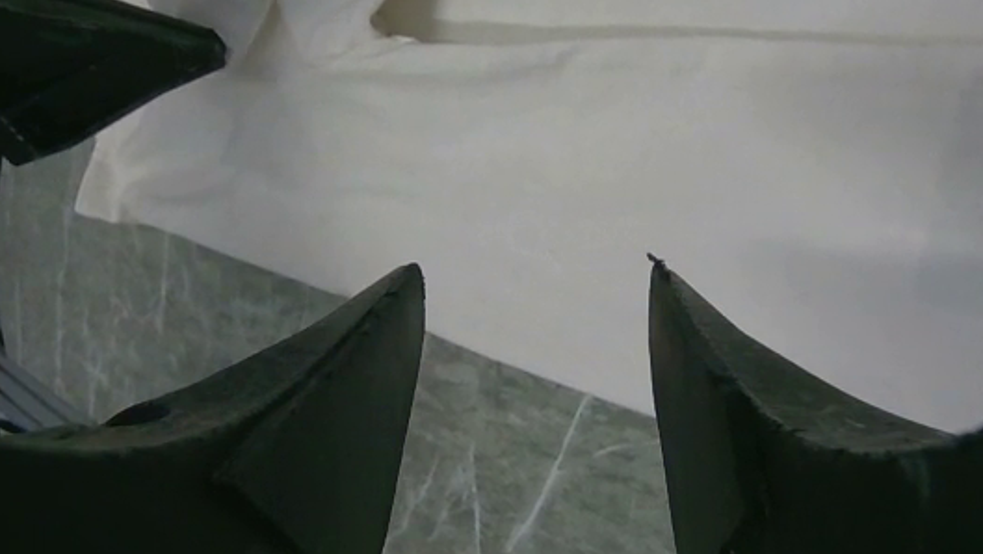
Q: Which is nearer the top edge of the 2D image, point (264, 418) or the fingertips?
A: The fingertips
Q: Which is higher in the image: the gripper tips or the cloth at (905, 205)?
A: The cloth at (905, 205)
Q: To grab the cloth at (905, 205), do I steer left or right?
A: Right
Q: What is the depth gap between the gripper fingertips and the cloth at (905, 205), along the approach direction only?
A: About 41 mm
